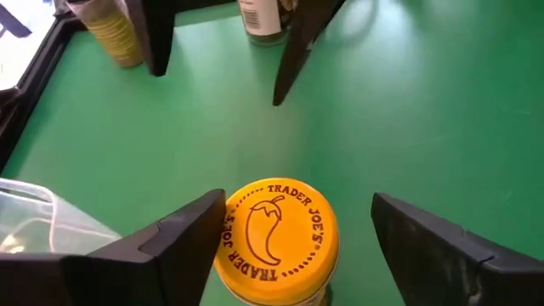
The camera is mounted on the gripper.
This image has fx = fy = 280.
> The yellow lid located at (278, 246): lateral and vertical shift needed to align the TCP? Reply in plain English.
0.009 m to the left and 0.006 m down in the gripper frame.
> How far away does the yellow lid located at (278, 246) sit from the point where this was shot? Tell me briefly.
Approximately 0.094 m.
